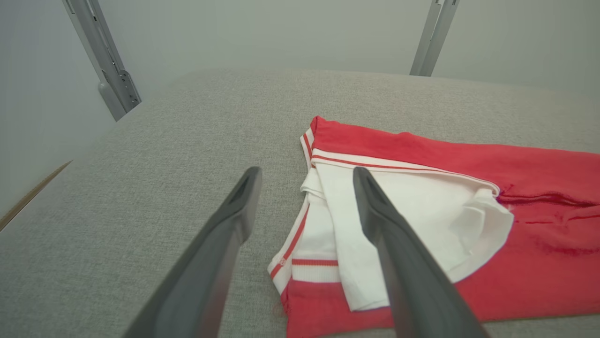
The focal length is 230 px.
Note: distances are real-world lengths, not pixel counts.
Prompt: how far point column 489, row 158 from point column 407, row 88
Reply in plain English.
Response: The distance of point column 489, row 158 from point column 407, row 88 is about 19.7 centimeters.

Prompt: Of point column 407, row 88 and point column 489, row 158, which lies nearer to the camera? Reply in plain English.
Response: Weighing point column 407, row 88 against point column 489, row 158 for camera distance, the nearer is point column 489, row 158.

Prompt: Can you see whether point column 89, row 130 or point column 109, row 281 is farther from the camera? Reply in plain English.
Response: Comparing point column 109, row 281 and point column 89, row 130, the more distant object is point column 89, row 130.

Prompt: what depth is point column 423, row 222 at
Reply in plain English.
Response: The z-distance from the camera to point column 423, row 222 is 16.7 centimeters.

